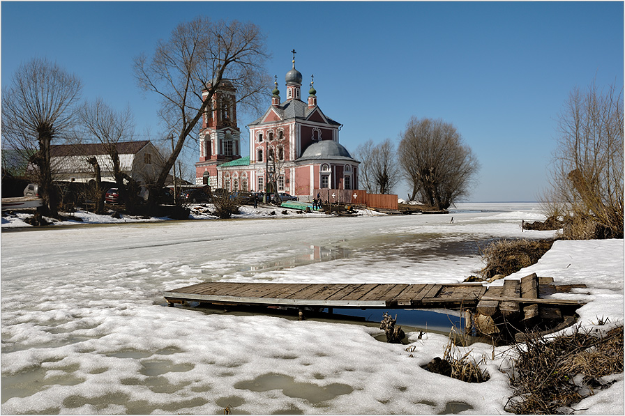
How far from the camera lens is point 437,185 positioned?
181 ft

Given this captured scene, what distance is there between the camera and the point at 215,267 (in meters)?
10.3

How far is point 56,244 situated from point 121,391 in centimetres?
1302

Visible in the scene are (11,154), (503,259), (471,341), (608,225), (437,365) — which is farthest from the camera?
(11,154)

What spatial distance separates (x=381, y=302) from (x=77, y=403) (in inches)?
146

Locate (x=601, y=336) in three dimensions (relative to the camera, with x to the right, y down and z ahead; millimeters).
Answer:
(2749, 1227, 4230)

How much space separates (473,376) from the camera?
400 centimetres

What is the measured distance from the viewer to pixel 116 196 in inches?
1294

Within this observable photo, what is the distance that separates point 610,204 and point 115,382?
1312 cm

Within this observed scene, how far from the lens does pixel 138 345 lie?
498cm

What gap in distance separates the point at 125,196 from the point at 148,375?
2949 cm

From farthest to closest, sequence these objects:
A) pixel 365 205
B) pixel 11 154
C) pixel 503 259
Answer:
pixel 365 205, pixel 11 154, pixel 503 259

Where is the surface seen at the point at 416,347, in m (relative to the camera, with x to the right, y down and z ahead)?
(1.14, 1.53, 4.88)

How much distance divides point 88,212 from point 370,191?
157 feet

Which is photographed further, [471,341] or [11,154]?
[11,154]

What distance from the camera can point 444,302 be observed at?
598cm

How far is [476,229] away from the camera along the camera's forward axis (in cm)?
2161

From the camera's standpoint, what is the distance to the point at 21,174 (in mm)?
26828

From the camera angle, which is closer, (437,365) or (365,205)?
(437,365)

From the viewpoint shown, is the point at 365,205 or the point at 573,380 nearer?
the point at 573,380

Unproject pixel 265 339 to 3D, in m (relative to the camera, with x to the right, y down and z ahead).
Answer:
(-0.55, 1.53, 5.18)

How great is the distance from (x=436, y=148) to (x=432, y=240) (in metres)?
40.5

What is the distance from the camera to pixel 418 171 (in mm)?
55438
